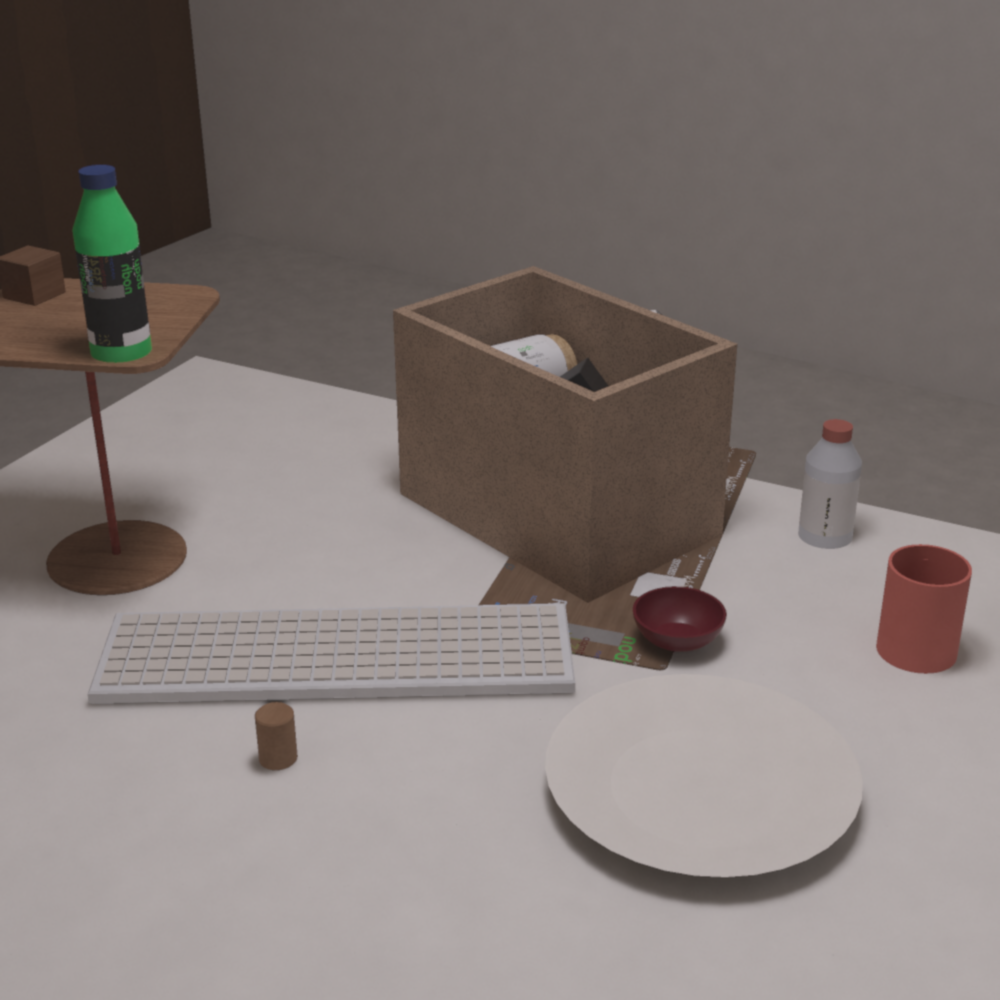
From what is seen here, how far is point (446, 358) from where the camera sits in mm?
1518

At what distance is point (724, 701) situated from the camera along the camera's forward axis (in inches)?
51.50

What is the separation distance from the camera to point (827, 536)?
5.114 feet

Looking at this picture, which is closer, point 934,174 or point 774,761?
point 774,761

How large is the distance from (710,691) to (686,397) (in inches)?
11.97

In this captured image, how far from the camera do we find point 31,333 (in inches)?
54.70

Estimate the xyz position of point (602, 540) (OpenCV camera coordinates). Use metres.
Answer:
(0.100, 0.039, 1.450)

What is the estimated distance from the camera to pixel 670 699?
1311 millimetres

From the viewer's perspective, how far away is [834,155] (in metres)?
3.75

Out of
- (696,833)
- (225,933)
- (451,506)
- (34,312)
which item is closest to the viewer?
(225,933)

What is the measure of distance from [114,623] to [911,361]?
2.88 m

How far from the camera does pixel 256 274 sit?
463.3 centimetres

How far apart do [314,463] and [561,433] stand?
1.394ft

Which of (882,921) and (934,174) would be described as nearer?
(882,921)

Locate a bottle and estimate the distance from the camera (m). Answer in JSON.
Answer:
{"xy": [830, 488], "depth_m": 1.532}

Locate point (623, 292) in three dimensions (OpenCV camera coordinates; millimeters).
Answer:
(352, -592, 4253)

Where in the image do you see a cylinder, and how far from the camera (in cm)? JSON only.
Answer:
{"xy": [276, 736], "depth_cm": 123.3}

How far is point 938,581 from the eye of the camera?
1.40 meters

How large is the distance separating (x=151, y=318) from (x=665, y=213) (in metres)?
2.83
